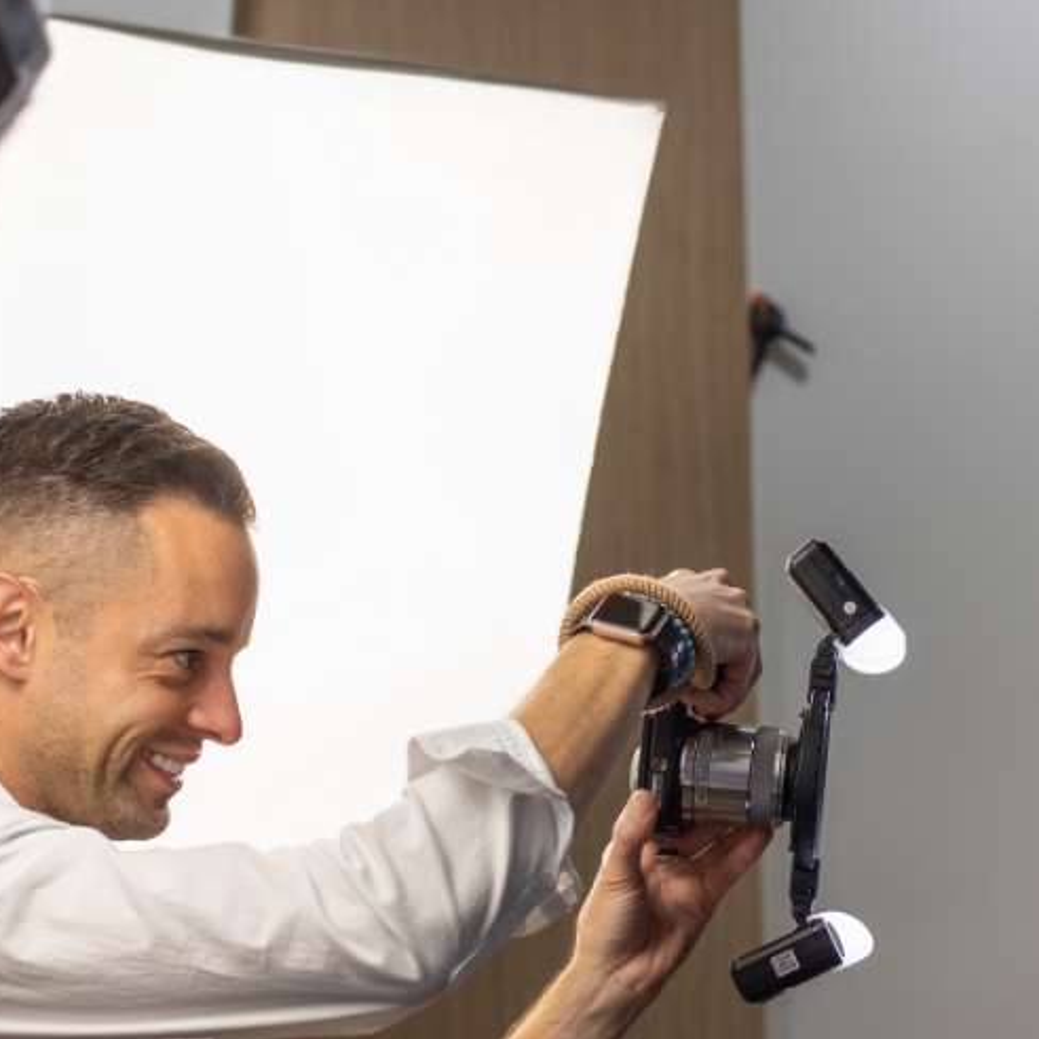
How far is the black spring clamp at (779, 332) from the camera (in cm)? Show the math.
Edges: (754, 291), (753, 379)
True size ≈ 13.1 cm
Size in the image = √((754 − 753)² + (379 − 291)²) = 88 px
Focal length ≈ 1890 px
Depth = focal length × true size ÷ size in the image = 1890 × 13.1 ÷ 88 = 281.4 cm
